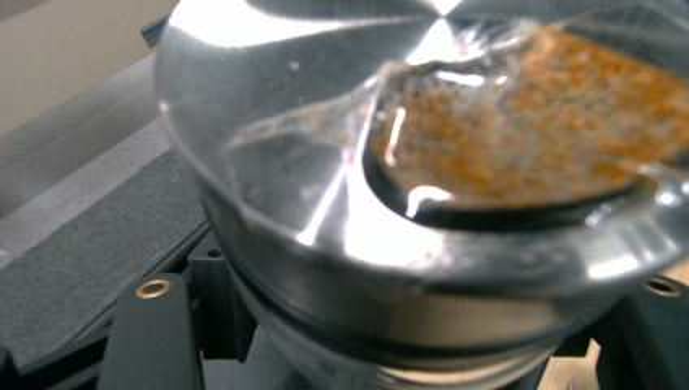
What is the distance between the point at [20, 205] and the point at [41, 195], measured point to point?
[a] 0.07 metres
[b] 0.15 metres
Answer:
a
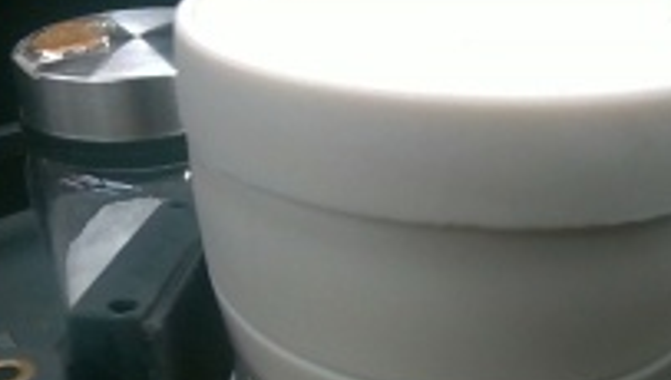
What is the distance between the point at [140, 299] and the point at [497, 355], measured point to point?
[a] 0.06 metres
[b] 0.02 metres
[c] 0.04 metres
Answer:
c
